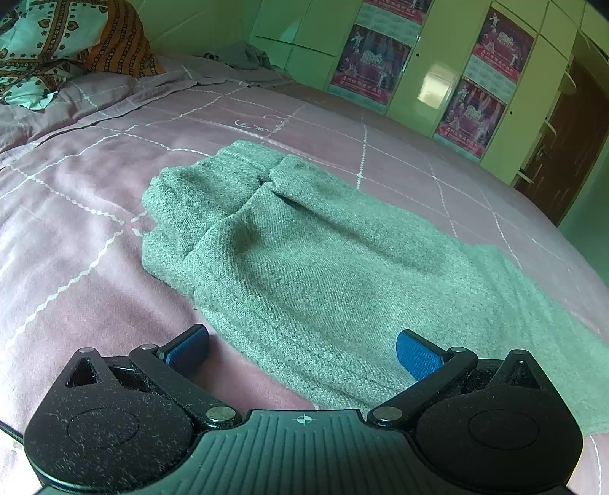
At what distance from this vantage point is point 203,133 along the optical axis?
0.360 m

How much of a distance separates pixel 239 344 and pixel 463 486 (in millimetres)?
120

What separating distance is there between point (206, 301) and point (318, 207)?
112mm

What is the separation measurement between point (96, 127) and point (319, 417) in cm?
45.0

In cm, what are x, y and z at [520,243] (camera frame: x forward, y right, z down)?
(46.9, 46.0, -4.9)

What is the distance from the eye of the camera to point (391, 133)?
2.386ft

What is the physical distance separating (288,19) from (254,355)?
2324 mm

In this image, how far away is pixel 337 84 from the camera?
5.918 feet

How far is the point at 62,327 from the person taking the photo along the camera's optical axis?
0.364 feet

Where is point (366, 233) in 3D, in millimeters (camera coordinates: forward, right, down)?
(222, 52, -26)

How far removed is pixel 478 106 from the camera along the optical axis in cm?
152.8

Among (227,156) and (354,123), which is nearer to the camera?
(227,156)

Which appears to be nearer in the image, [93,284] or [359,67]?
[93,284]

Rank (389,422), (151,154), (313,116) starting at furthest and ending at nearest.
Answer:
(313,116) → (151,154) → (389,422)

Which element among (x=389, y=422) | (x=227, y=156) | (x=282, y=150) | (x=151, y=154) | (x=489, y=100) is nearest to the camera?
(x=389, y=422)

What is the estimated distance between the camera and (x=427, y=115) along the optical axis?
1731 millimetres

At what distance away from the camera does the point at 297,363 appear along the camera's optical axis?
0.132 metres

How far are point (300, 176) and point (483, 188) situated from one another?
0.695 m

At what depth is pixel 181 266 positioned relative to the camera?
0.147 metres

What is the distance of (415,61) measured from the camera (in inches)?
59.76

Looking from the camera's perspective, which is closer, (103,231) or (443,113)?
(103,231)

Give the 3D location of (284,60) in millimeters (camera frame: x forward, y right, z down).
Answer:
(1772, -111, -1560)

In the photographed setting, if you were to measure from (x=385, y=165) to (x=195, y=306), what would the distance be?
0.449 metres
